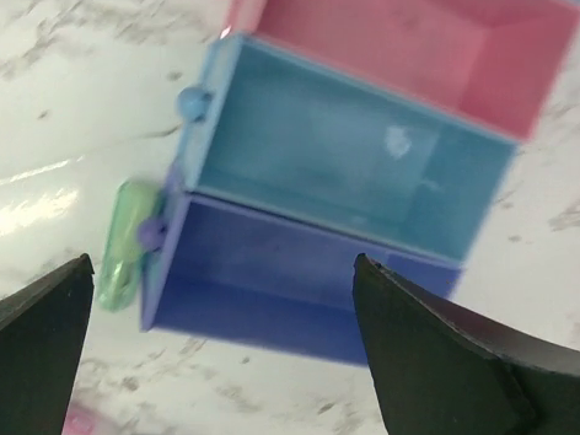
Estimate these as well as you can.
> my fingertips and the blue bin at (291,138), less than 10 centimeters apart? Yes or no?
No.
